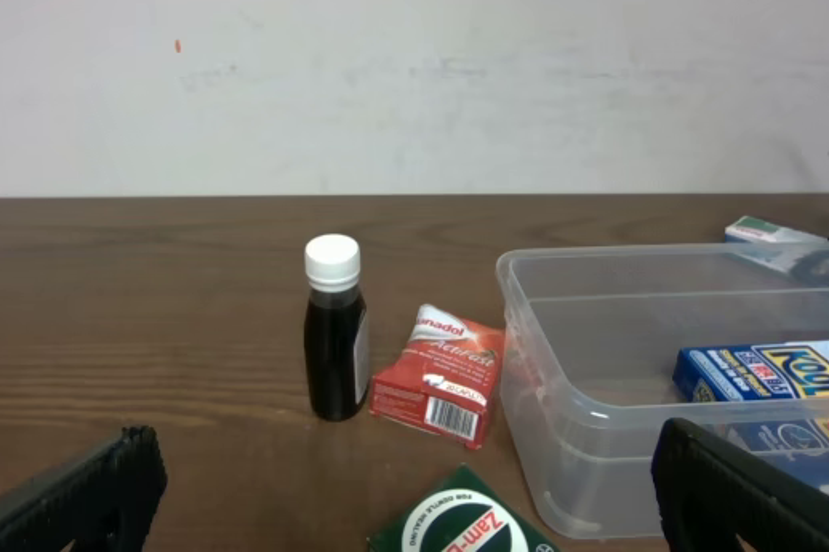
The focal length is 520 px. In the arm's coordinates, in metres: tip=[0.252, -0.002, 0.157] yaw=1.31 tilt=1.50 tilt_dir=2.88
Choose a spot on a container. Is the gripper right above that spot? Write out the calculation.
Container: at (610, 306)
Going straight down, the gripper lands: below the image
Offset right in the image ≈ 0.135 m
Offset up in the image ≈ 0.197 m
Image right, in the arm's axes = (cos(yaw), sin(yaw)) = (cos(1.31), sin(1.31)) = (0.258, 0.966)
Image up, in the arm's axes = (-sin(yaw), cos(yaw)) = (-0.966, 0.258)
Move = offset right × image right + offset up × image up = 0.135 × (0.258, 0.966) + 0.197 × (-0.966, 0.258) = (-0.155, 0.181) m
Target = tip + move = (0.252, -0.002) + (-0.155, 0.181) = (0.097, 0.179) m
Length of the move = √((-0.155)² + 0.181²) = 0.238 m
Lined up (within 0.02 m)? 0.238 ≥ 0.02, so no
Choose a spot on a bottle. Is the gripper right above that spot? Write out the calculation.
Bottle: at (336, 311)
Going straight down, the gripper lands: below the image
Offset right in the image ≈ -0.029 m
Offset up in the image ≈ 0.167 m
Image right, in the arm's axes = (cos(yaw), sin(yaw)) = (cos(1.31), sin(1.31)) = (0.258, 0.966)
Image up, in the arm's axes = (-sin(yaw), cos(yaw)) = (-0.966, 0.258)
Move = offset right × image right + offset up × image up = -0.029 × (0.258, 0.966) + 0.167 × (-0.966, 0.258) = (-0.169, 0.015) m
Target = tip + move = (0.252, -0.002) + (-0.169, 0.015) = (0.083, 0.013) m
Length of the move = √((-0.169)² + 0.015²) = 0.170 m
Lined up (within 0.02 m)? 0.170 ≥ 0.02, so no
